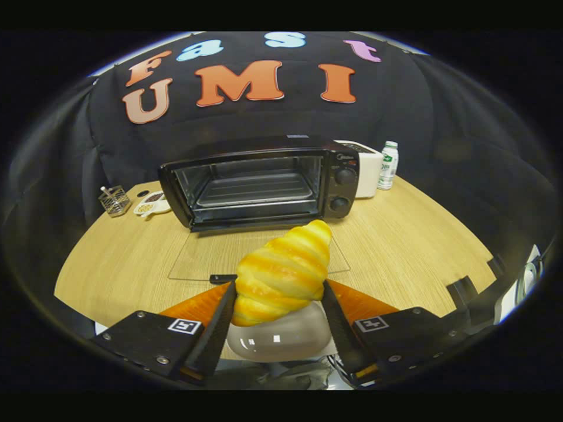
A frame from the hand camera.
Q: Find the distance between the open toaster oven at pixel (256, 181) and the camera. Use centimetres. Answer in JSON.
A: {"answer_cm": 49.5}
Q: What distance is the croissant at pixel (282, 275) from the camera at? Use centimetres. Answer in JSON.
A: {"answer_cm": 11.8}
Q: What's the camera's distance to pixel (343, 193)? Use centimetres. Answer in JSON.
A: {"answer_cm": 36.2}
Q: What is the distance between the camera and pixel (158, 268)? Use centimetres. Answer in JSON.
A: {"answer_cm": 32.0}
